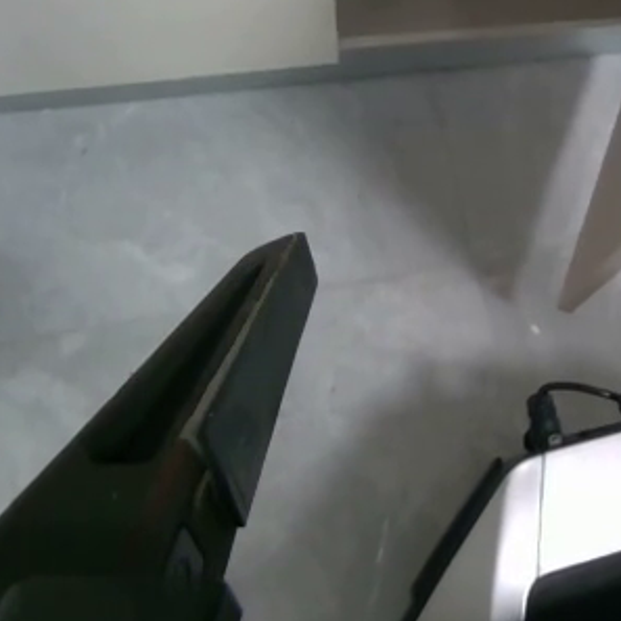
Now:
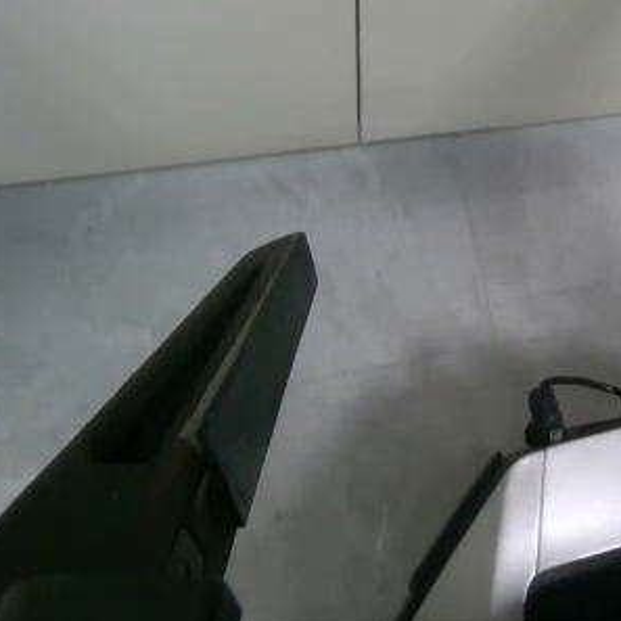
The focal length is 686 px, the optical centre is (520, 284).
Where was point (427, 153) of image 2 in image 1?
[407, 85]
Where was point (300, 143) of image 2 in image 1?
[283, 56]
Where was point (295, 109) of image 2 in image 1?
[278, 15]
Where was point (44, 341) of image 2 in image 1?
[41, 253]
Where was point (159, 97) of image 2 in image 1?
out of view
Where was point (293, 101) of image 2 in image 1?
[275, 4]
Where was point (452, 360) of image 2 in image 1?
[433, 277]
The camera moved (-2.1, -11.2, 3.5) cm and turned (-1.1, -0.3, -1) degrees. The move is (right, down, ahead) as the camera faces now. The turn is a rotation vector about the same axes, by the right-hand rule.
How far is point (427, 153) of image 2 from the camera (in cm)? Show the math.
In image 1: (407, 85)
Lens distortion: small
Corrected for the turn = (407, 85) rotated by (1.1, 0.3, 1) degrees = (414, 69)
Shift in y = 69 - 153 = -84 px
Pixels from centre = 69 - 284 = -215 px
Depth = (focal length · move down - pixels from centre · move ahead) / shift = (686 · (-11.2) - (-215) · 3.5) / (-84) = (-7683.2 - (-752.5)) / (-84) = -6930.7 / (-84) = 82.5 cm
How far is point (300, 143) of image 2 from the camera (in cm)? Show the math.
In image 1: (283, 56)
Lens distortion: small
Corrected for the turn = (283, 56) rotated by (1.1, 0.3, 1) degrees = (290, 38)
Shift in y = 38 - 143 = -105 px
Pixels from centre = 38 - 284 = -246 px
Depth = (focal length · move down - pixels from centre · move ahead) / shift = (686 · (-11.2) - (-246) · 3.5) / (-105) = (-7683.2 - (-861)) / (-105) = -6822.2 / (-105) = 65.0 cm
